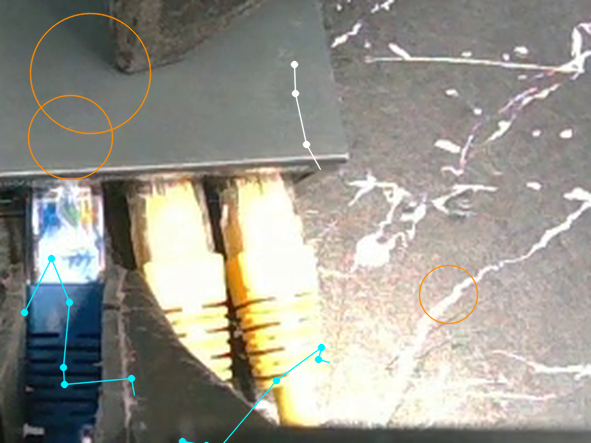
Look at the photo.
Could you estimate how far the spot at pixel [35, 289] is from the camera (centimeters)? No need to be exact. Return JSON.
{"estimate_cm": 14}

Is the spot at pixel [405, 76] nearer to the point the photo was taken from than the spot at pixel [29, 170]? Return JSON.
{"estimate": false}

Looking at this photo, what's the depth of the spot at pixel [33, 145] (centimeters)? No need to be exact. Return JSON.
{"estimate_cm": 14}

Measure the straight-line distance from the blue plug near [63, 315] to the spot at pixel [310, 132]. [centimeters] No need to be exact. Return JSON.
{"estimate_cm": 5}

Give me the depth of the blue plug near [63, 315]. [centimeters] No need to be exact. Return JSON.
{"estimate_cm": 14}

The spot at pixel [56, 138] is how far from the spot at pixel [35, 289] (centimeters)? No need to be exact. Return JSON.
{"estimate_cm": 2}

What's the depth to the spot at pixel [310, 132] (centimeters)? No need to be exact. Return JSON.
{"estimate_cm": 15}

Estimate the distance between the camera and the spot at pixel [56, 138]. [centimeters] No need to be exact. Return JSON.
{"estimate_cm": 14}

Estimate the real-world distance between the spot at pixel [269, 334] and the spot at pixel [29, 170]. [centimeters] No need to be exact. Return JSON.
{"estimate_cm": 5}

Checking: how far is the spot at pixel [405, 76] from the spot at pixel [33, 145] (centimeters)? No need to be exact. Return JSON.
{"estimate_cm": 9}

